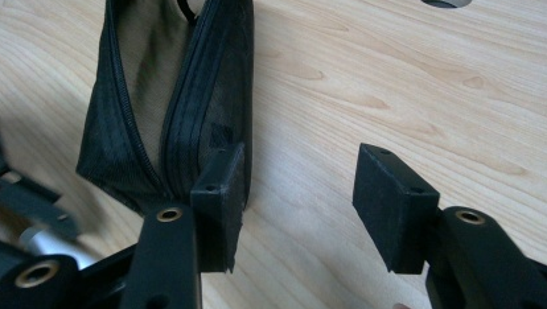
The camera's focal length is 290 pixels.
Find the distance between point <222, 211> and the camera. Use centimetres. Return JSON.
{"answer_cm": 7.1}
Is point <301, 136> nearer the camera than point <474, 259> is? Return JSON.
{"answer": false}
Please report the distance between the lens and point <73, 33>. Use centimetres. Return JSON.
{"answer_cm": 26.2}
10 cm — is point <539, 118> closer than that to the camera? Return JSON.
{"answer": false}
